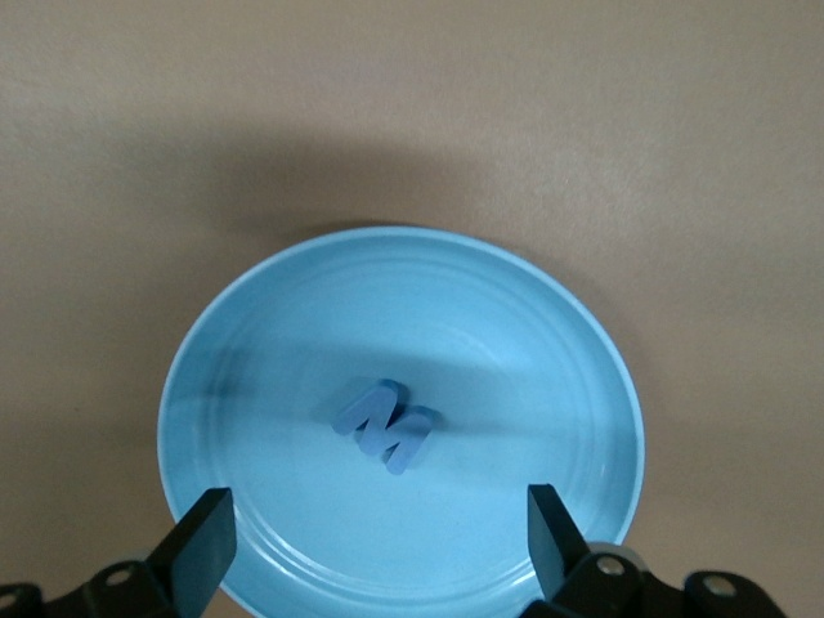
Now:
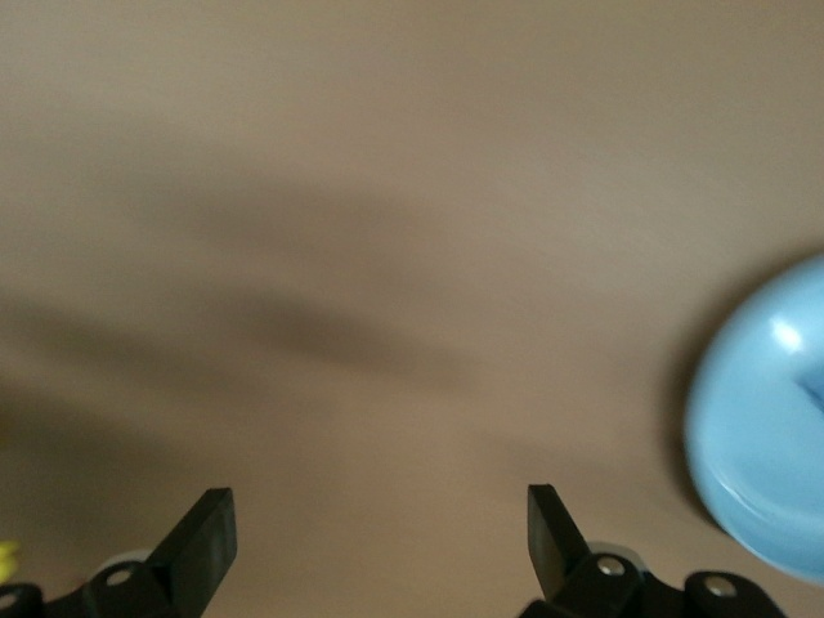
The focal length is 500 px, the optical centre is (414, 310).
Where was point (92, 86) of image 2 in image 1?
out of view
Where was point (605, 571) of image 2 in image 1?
on the gripper
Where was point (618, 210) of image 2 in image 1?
[9, 224]
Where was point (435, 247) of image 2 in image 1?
out of view
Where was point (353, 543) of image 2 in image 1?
out of view
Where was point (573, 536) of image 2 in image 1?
on the gripper
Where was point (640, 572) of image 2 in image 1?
on the gripper
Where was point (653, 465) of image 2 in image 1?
hidden
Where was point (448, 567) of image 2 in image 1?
out of view
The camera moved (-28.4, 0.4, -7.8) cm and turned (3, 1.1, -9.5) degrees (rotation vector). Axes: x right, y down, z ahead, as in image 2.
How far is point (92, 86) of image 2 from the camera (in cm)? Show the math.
Same point in image 1: out of view, so can't triangulate
Depth by eye ≈ 28.6 cm
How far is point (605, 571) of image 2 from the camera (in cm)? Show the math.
Same point in image 1: it moves with the camera, so can't triangulate
Depth by eye ≈ 10.2 cm
